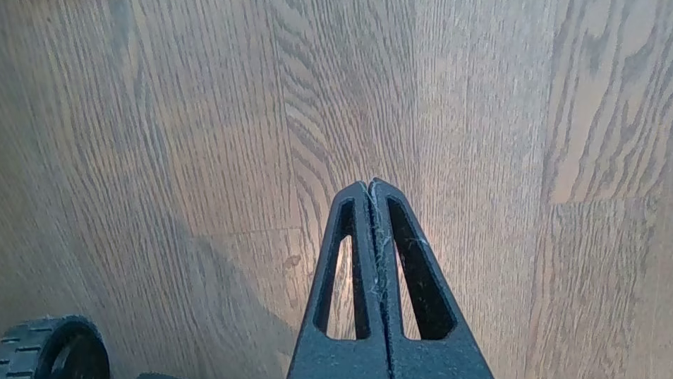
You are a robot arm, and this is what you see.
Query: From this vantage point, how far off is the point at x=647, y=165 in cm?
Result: Around 44.9 cm
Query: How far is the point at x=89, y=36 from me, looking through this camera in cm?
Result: Around 41.1 cm
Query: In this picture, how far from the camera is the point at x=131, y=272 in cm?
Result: Around 49.3 cm
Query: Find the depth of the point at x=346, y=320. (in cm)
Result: Around 50.9 cm
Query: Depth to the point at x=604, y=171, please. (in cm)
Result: Around 45.0 cm
